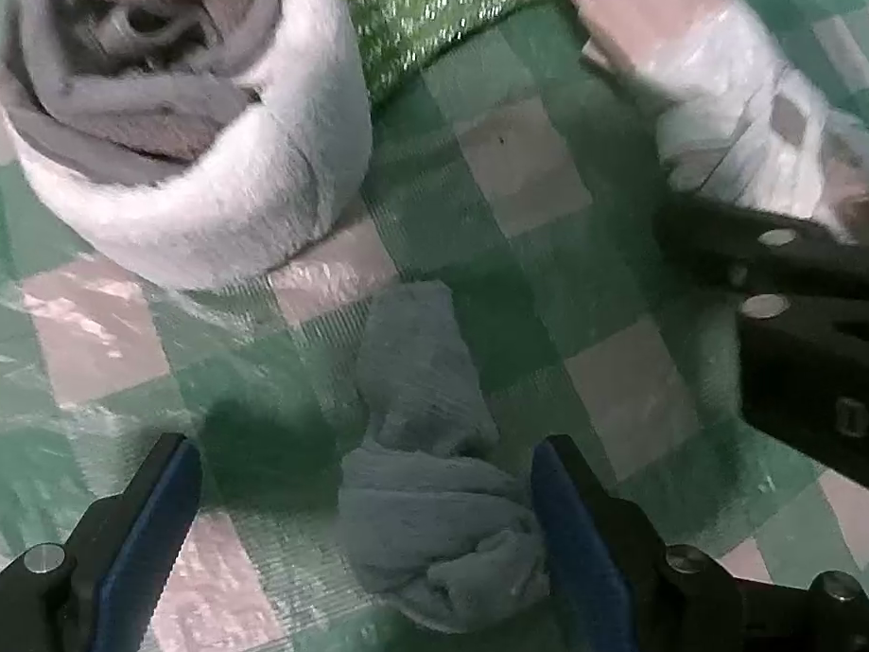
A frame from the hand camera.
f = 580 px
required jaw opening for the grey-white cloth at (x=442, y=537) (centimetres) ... 3.5
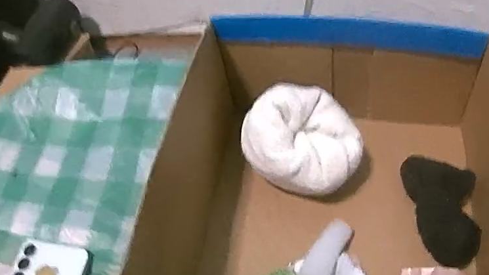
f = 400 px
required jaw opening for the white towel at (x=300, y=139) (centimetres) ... 8.7
